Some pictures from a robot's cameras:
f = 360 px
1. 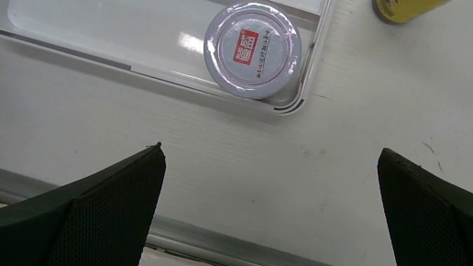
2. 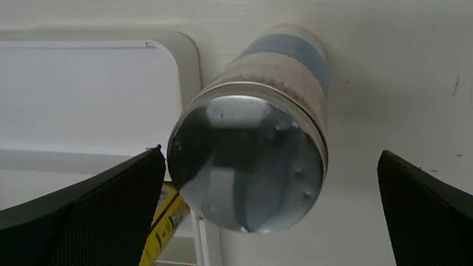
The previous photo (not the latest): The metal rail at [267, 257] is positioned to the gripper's left.
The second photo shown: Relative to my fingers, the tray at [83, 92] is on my left.
